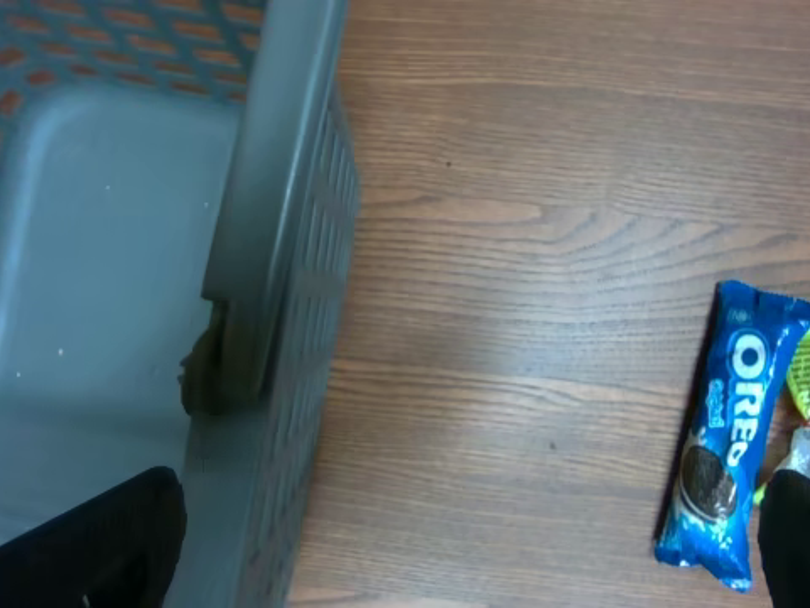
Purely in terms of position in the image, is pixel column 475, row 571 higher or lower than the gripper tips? Lower
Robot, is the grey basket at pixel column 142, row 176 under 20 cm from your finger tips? No
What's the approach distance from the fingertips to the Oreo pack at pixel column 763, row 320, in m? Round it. 0.25
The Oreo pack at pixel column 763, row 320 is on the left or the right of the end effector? right
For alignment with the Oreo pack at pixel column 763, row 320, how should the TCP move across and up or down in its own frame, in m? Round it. 0.20 to the right and 0.10 down
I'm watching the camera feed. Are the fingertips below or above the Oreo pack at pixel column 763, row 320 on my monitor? Below
